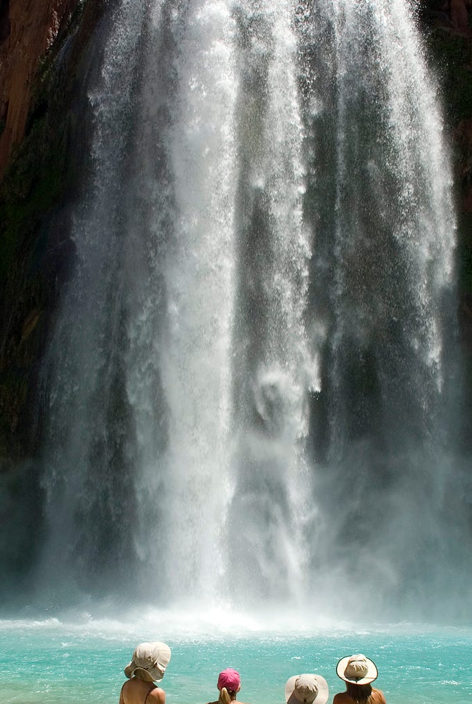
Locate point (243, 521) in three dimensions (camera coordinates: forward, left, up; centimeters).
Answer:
(1870, -14, -289)

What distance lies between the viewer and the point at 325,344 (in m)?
20.7

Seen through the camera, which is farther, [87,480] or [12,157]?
[12,157]

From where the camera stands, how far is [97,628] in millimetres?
16019

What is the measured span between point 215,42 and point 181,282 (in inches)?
179

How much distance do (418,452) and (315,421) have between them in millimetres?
2089

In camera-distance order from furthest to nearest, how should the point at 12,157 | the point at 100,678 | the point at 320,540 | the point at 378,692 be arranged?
the point at 12,157
the point at 320,540
the point at 100,678
the point at 378,692

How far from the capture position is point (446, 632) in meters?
16.9

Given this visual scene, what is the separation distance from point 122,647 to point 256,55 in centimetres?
1143

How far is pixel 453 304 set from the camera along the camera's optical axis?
21495mm

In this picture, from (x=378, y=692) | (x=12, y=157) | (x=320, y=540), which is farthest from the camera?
(x=12, y=157)

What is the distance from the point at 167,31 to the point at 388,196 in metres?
5.08

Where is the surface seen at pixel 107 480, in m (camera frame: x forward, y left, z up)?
(19.36, 2.24, -2.27)

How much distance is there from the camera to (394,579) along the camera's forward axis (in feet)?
65.3

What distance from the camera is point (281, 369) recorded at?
19.5 m

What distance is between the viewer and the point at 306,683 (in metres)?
5.70

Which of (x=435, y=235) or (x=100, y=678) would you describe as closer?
(x=100, y=678)

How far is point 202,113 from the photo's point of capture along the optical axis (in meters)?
20.3

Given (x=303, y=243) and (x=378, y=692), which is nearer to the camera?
(x=378, y=692)

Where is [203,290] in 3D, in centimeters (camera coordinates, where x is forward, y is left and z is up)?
(1931, 56, 104)

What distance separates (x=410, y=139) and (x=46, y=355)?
804cm

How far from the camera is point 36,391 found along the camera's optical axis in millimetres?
20834

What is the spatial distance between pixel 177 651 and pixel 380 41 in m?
13.2
